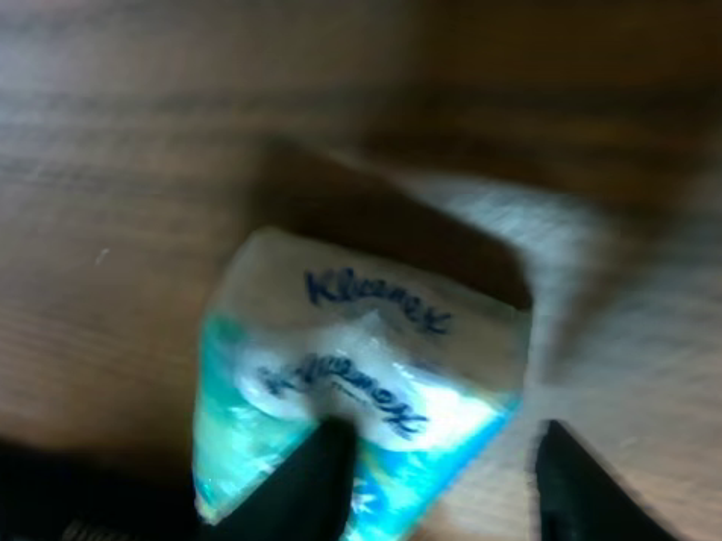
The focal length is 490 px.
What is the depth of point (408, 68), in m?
0.067
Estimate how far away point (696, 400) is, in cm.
9.7
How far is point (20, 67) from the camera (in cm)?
7.9
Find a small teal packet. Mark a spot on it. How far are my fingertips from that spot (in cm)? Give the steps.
Where the fingertips would meet: pixel (422, 448), depth ≈ 9.5 cm
Small teal packet: pixel (346, 335), depth ≈ 7.7 cm
Forward = object depth − fingertip depth = 7.7 − 9.5 = -1.8 cm
Right of the fingertips ≈ -1.2 cm
Down from the fingertips ≈ -2.4 cm
Total distance = √(forward² + right² + down²) = √((-1.8)² + (-1.2)² + (-2.4)²) = 3.2 cm
